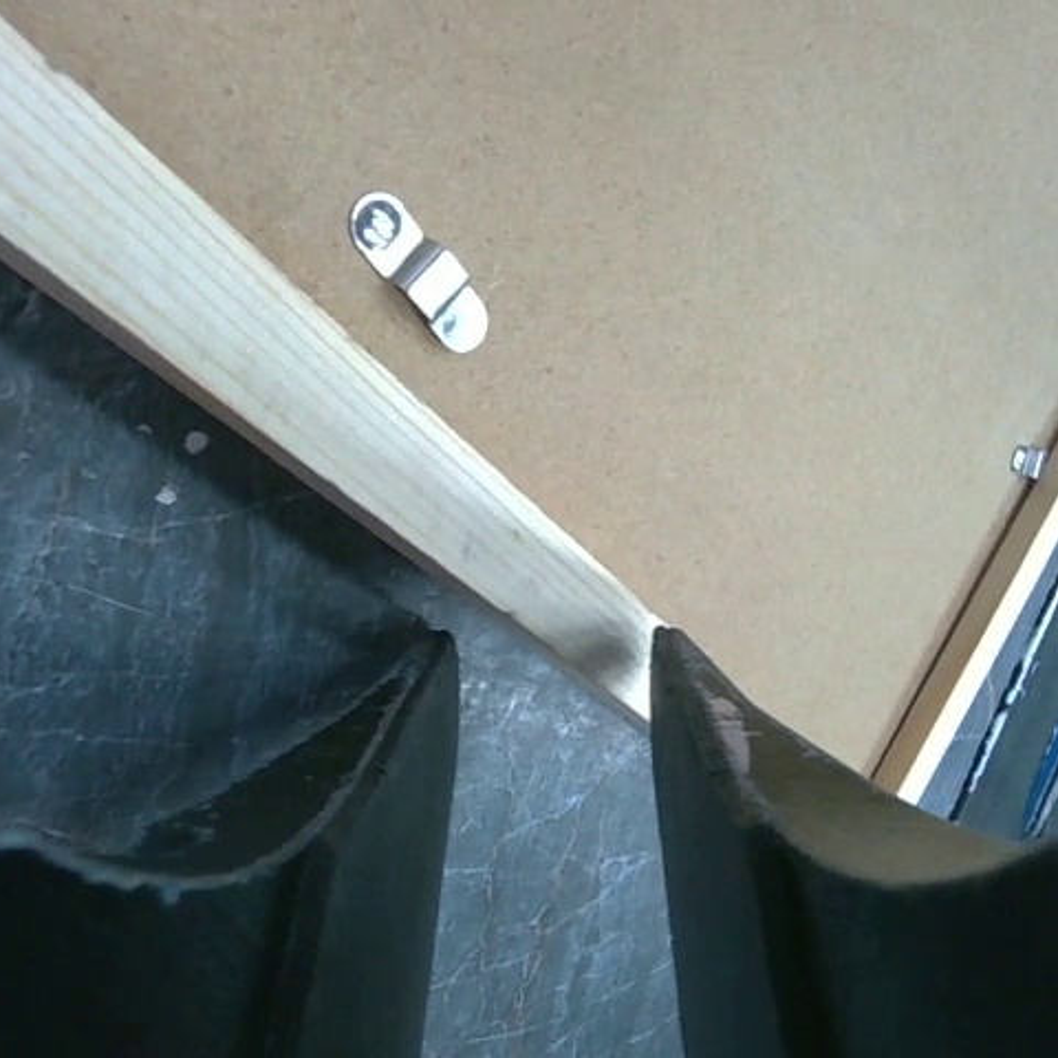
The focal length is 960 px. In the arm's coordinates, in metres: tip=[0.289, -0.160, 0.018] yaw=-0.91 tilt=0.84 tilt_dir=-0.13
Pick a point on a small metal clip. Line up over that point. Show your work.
Small metal clip: pixel (413, 263)
Going straight down, the gripper lands at: (549, 651)
Offset right in the picture ≈ -0.021 m
Offset up in the picture ≈ 0.059 m
Picture right, in the arm's axes = (cos(yaw), sin(yaw)) = (cos(-0.91), sin(-0.91)) = (0.614, -0.790)
Picture up, in the arm's axes = (-sin(yaw), cos(yaw)) = (0.790, 0.614)
Move = offset right × picture right + offset up × picture up = -0.021 × (0.614, -0.790) + 0.059 × (0.790, 0.614) = (0.034, 0.053) m
Goal = tip + move = (0.289, -0.160) + (0.034, 0.053) = (0.323, -0.107) m
Length of the move = √(0.034² + 0.053²) = 0.063 m
Lined up before moving (within 0.02 m)? 0.063 ≥ 0.02, so no
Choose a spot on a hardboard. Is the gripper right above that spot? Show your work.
Hardboard: pixel (803, 210)
Going straight down, the gripper lands at: (549, 651)
Offset right in the picture ≈ 0.060 m
Offset up in the picture ≈ 0.065 m
Picture right, in the arm's axes = (cos(yaw), sin(yaw)) = (cos(-0.91), sin(-0.91)) = (0.614, -0.790)
Picture up, in the arm's axes = (-sin(yaw), cos(yaw)) = (0.790, 0.614)
Move = offset right × picture right + offset up × picture up = 0.060 × (0.614, -0.790) + 0.065 × (0.790, 0.614) = (0.088, -0.007) m
Goal = tip + move = (0.289, -0.160) + (0.088, -0.007) = (0.377, -0.167) m
Length of the move = √(0.088² + (-0.007)²) = 0.088 m
Lined up (within 0.02 m)? 0.088 ≥ 0.02, so no
